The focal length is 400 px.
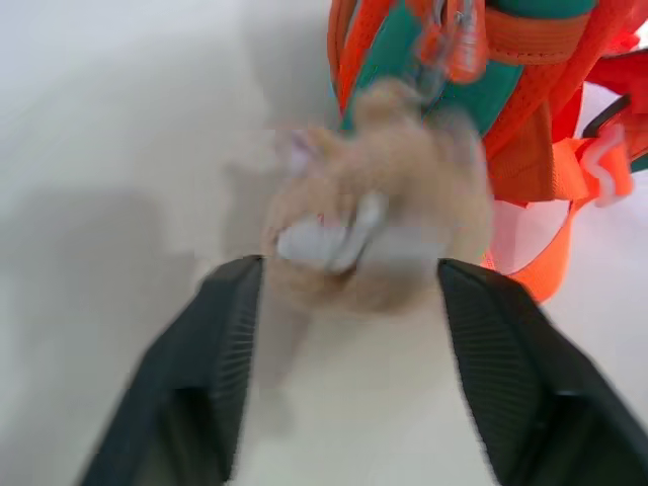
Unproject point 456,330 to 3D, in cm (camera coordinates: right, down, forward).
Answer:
(3.1, 2.0, 9.4)

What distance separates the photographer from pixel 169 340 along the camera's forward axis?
67 mm

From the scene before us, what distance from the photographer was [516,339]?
6.7 cm

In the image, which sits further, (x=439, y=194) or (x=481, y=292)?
(x=439, y=194)

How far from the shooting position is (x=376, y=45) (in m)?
0.14

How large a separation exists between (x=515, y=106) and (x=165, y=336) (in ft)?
0.45

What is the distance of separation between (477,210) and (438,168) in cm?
1.9

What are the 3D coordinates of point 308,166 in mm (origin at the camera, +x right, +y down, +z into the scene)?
(-4, -23, 115)

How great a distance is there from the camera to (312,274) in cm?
11.5

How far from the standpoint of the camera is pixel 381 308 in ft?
0.40

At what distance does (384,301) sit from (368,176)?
3.8cm

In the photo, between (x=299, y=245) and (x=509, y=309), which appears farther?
(x=299, y=245)

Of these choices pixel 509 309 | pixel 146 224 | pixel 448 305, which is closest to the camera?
pixel 509 309

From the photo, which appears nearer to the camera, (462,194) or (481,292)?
(481,292)

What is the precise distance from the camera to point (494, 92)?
0.13m

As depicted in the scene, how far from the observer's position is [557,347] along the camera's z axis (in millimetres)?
66

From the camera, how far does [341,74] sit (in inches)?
6.52

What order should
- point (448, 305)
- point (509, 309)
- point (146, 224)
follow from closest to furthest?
point (509, 309), point (448, 305), point (146, 224)

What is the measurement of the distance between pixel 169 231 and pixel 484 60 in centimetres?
12.5

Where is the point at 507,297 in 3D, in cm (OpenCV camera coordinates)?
(3.5, 1.0, 7.6)

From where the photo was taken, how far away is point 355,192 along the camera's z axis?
105 mm

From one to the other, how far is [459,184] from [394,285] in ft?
0.12

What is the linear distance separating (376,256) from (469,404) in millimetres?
44
